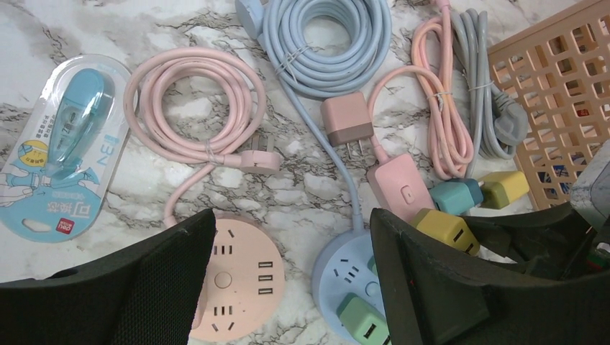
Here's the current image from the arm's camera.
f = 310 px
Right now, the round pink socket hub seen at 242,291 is 6.2 in from the gripper tips.
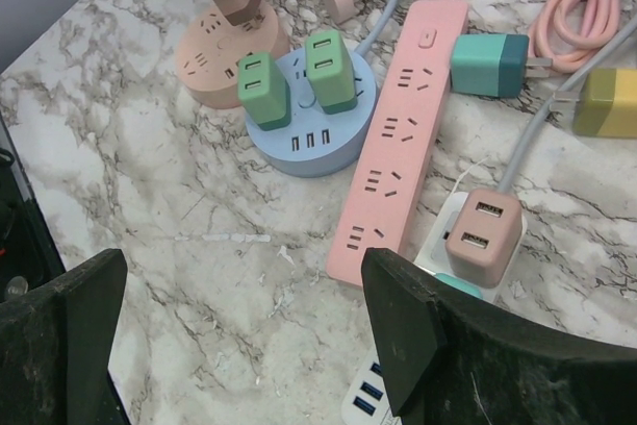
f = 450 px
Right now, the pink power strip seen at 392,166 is 7.5 in from the gripper tips.
